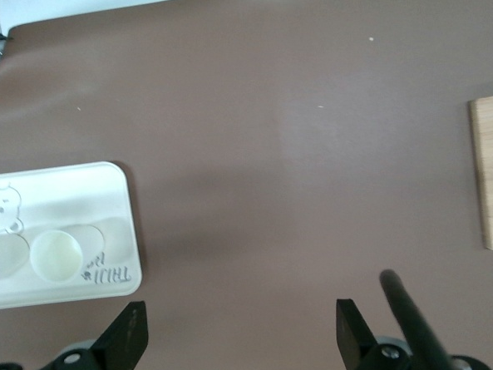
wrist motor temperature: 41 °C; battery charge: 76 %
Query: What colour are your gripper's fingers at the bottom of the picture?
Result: Your question is about my gripper fingers, and they are black.
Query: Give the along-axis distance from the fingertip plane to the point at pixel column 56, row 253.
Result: 288 mm.
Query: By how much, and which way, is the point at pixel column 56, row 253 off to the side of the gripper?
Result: Left 279 mm.
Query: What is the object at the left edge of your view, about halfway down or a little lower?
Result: It is a tray with rounded corners and a printed design, with round items on it.
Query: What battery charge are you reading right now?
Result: My battery charge reads 76 %.
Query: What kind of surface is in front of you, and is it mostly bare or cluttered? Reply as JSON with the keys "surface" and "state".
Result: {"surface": "smooth flat tabletop", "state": "mostly bare"}
